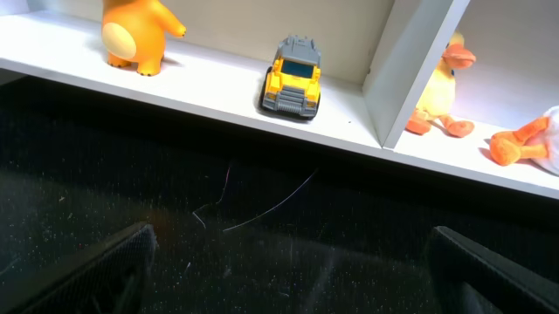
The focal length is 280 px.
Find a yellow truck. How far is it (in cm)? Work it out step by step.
Pixel: (293, 77)
Edges: (268, 69), (320, 81)
Apparent size = sqrt((320 - 268)**2 + (81 - 69)**2) = 53 px
Physical size ~ 5.7 cm
Depth = focal length * physical size / apparent size = 280 * 5.7 / 53 = 30.1 cm
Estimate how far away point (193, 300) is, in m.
0.223
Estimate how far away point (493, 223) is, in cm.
37.9
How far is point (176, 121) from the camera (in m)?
0.438
